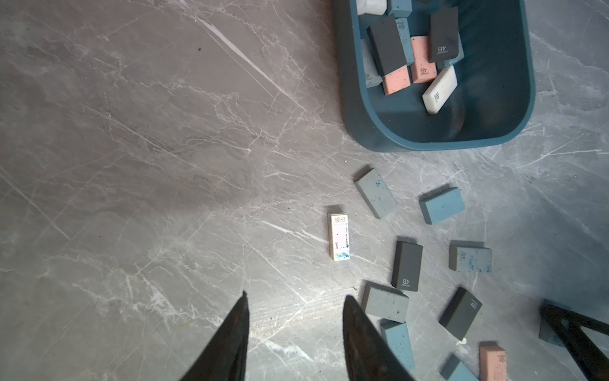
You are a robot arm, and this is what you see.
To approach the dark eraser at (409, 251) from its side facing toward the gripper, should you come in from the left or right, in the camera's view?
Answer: Left
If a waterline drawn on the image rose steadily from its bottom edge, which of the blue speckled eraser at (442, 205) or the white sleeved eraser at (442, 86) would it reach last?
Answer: The white sleeved eraser
